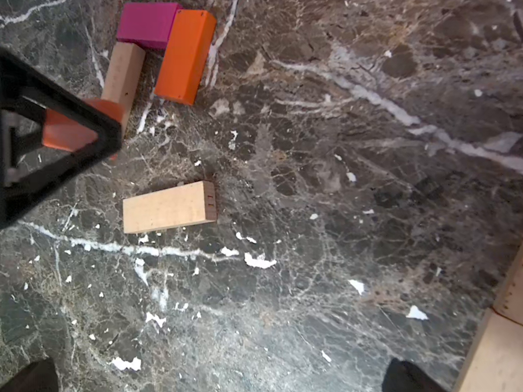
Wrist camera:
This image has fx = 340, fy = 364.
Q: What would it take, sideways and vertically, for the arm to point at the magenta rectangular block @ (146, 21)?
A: left 2.3 in / up 3.1 in
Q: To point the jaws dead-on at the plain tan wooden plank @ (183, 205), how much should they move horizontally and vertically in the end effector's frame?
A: left 1.0 in / down 1.0 in
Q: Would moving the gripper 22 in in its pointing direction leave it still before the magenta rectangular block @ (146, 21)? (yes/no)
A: no
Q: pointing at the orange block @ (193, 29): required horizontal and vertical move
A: left 0.7 in / up 2.9 in
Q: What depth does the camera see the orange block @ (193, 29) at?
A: 9.4 in
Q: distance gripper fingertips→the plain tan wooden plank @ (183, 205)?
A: 5.5 in
